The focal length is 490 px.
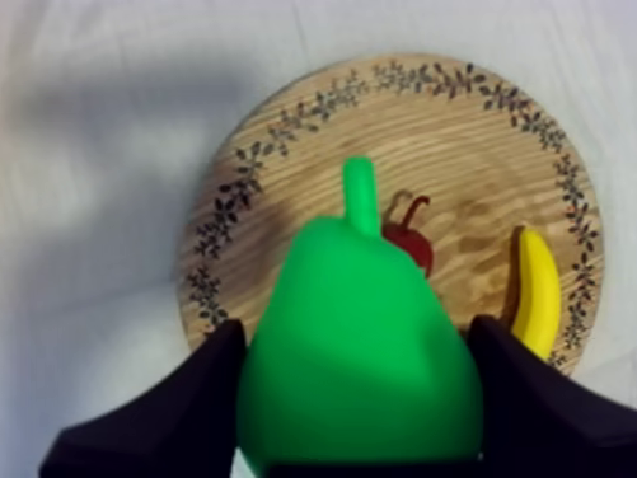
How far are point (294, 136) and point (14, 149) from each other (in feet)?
0.69

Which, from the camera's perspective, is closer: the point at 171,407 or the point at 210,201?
the point at 171,407

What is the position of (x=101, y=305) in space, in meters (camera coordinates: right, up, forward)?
(-0.159, -0.048, 0.333)

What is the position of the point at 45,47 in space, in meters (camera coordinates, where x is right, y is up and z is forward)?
(-0.202, 0.139, 0.301)

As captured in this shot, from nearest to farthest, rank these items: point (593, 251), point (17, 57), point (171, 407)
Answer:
1. point (171, 407)
2. point (17, 57)
3. point (593, 251)

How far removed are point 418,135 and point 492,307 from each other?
14.4cm

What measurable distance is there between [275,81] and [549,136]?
208mm

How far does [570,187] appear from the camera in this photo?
349 millimetres

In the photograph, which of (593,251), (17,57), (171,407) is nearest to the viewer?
(171,407)

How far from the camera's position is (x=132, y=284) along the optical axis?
33.4cm

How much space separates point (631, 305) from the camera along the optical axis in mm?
382

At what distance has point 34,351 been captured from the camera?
1.086 ft

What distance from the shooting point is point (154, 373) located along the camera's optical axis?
0.34 meters

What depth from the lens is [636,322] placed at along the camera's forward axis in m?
0.39

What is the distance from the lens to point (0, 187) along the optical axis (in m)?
0.31

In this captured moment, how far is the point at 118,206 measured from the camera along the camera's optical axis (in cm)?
32.6

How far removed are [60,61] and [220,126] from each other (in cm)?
13.3

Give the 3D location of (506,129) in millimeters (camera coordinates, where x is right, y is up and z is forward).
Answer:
(138, 82, 337)

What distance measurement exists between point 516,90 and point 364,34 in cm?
11.9

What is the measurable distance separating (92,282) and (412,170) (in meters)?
0.24

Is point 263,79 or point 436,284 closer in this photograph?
point 263,79

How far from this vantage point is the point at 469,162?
0.34 metres

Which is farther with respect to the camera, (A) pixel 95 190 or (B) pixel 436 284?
(B) pixel 436 284
